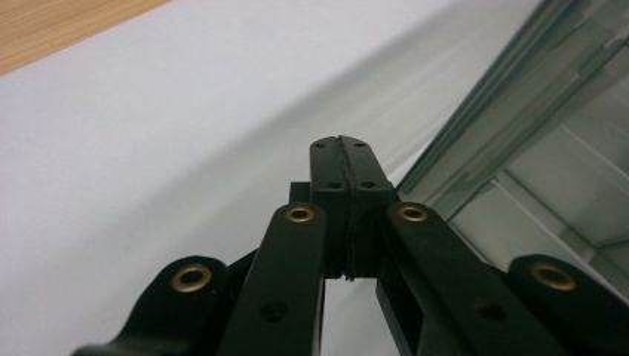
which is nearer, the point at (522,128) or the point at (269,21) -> point at (522,128)
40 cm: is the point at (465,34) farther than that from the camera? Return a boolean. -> False
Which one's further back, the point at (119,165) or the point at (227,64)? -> point at (227,64)
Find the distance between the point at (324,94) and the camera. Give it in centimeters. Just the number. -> 18.9
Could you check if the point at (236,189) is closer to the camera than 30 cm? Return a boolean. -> True
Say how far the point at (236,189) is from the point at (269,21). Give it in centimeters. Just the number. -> 12.0
